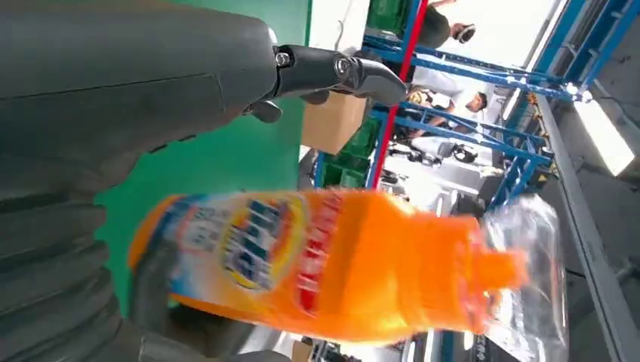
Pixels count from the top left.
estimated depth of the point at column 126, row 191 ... 37.7cm.
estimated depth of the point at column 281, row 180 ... 85.1cm.
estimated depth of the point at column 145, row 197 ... 40.9cm.
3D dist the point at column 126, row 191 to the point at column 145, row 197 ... 3.4cm.
